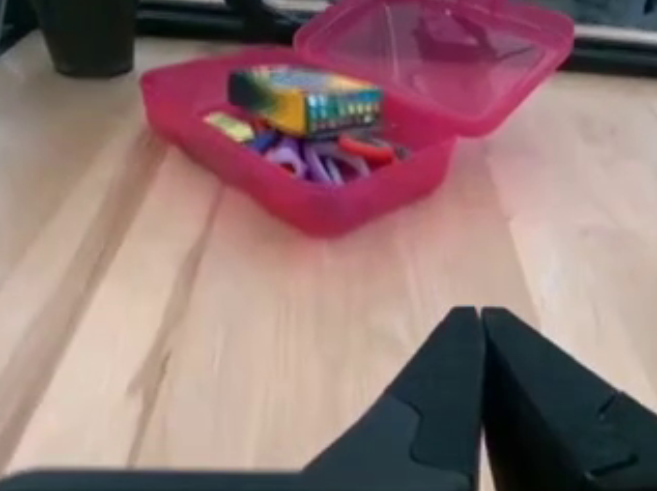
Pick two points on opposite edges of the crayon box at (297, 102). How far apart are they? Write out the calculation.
True size ~ 11.2 cm
Edges: (233, 102), (380, 102)
Size in pixels = 380 - 233 = 147 px
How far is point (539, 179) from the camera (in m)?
0.503
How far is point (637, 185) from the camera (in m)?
0.513
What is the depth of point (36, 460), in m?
0.259
